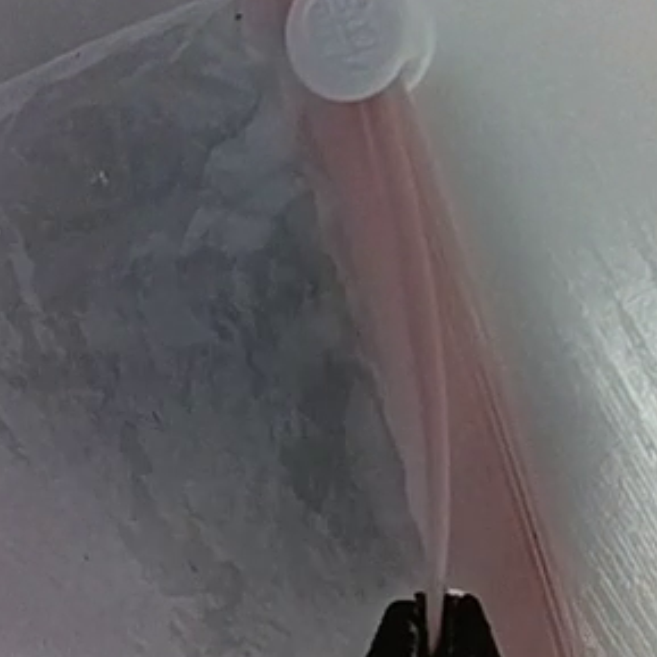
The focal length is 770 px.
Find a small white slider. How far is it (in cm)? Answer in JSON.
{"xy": [360, 32], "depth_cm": 9.4}
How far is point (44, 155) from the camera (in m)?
0.098
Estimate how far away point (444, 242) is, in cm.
9.7
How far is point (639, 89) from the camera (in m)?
0.095
